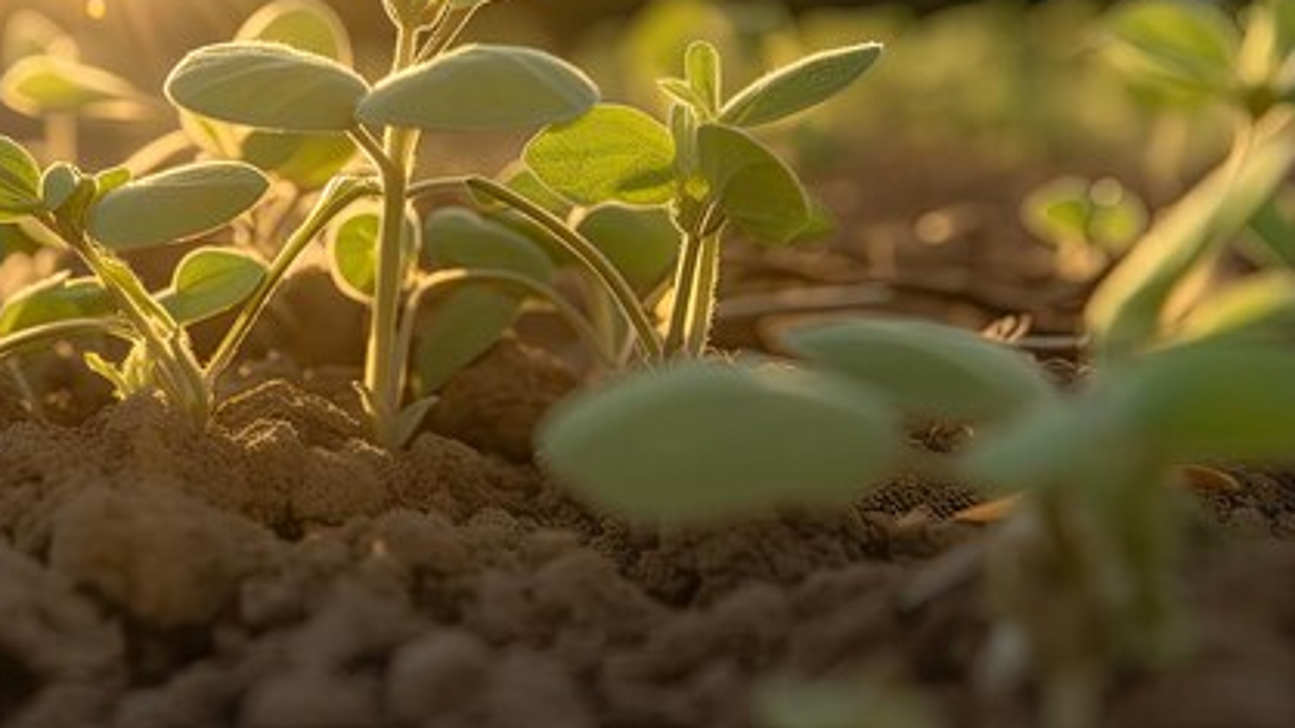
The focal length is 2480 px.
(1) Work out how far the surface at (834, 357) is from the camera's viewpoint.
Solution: 39.4 cm
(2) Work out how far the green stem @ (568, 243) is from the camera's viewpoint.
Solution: 53.9 cm
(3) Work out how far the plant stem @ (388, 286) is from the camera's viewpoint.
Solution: 54.6 cm
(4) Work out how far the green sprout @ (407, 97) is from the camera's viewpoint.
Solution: 45.8 cm
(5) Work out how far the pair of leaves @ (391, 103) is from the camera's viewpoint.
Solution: 46.0 cm
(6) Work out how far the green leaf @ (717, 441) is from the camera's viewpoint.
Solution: 37.4 cm
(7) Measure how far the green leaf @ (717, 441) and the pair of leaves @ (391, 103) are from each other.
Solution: 11.4 cm
